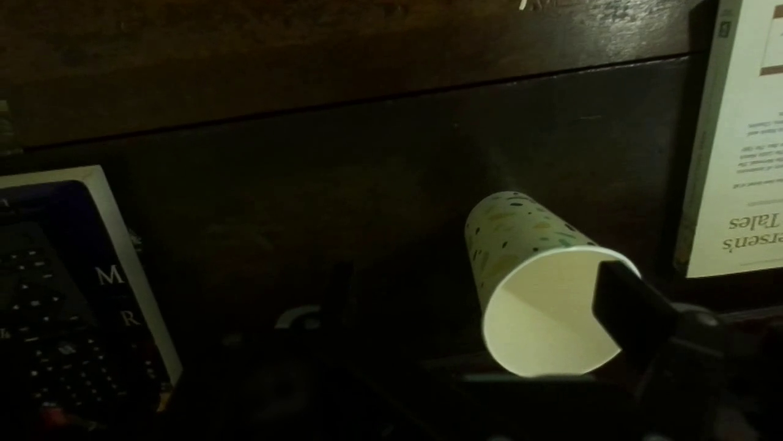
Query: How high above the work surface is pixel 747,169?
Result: Its height is 0.020 m.
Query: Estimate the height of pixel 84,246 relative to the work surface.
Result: It's 0.031 m up.
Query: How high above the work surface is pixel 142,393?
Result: It's 0.045 m up.
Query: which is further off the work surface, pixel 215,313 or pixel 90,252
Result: Pixel 90,252 is higher.
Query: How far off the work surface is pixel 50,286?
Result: Its height is 0.057 m.
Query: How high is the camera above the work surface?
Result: It's 0.303 m up.
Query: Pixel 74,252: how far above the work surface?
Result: It's 0.037 m up.
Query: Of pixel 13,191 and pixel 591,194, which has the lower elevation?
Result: Pixel 591,194 is lower.
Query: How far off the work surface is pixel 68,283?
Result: It's 0.056 m up.
